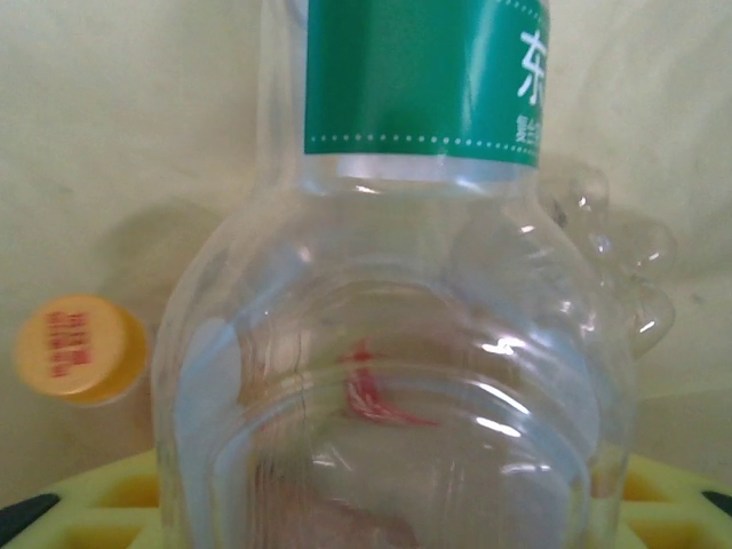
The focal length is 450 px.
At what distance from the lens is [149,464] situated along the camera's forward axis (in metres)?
0.070

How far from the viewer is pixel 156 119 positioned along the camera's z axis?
0.437ft

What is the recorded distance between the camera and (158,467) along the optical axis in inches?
2.76

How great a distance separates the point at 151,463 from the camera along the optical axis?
0.072 metres

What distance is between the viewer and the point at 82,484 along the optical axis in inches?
2.56

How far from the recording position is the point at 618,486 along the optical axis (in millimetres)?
64

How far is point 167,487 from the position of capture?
6.7 centimetres

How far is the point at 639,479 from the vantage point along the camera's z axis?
0.212 feet
